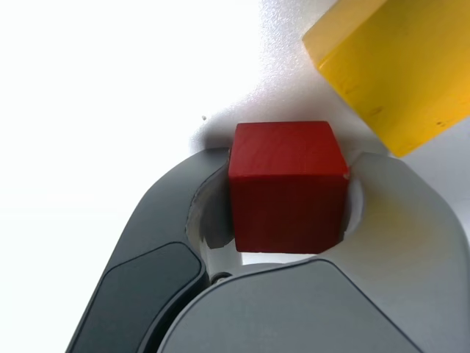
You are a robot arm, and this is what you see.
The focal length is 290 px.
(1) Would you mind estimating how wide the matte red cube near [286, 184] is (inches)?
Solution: 1.6 inches
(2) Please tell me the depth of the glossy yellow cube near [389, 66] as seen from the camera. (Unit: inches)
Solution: 2.8 inches
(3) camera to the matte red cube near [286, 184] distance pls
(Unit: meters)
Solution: 0.096 meters
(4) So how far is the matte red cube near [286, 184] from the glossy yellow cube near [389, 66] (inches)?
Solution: 1.8 inches
